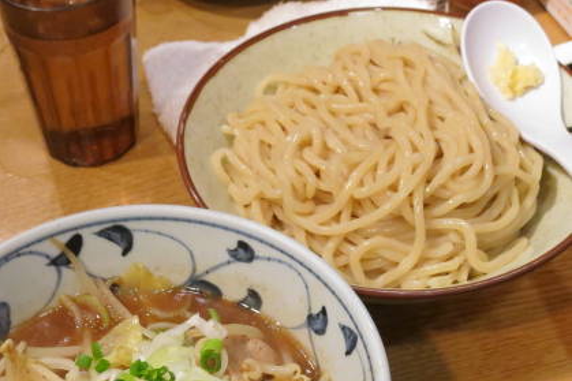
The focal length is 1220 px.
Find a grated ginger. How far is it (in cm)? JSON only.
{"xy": [513, 74], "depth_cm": 68.2}
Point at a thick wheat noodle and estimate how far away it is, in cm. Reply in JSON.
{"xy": [384, 167], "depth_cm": 62.4}
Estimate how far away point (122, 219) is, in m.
0.521
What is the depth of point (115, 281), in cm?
54.6
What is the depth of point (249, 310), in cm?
54.7
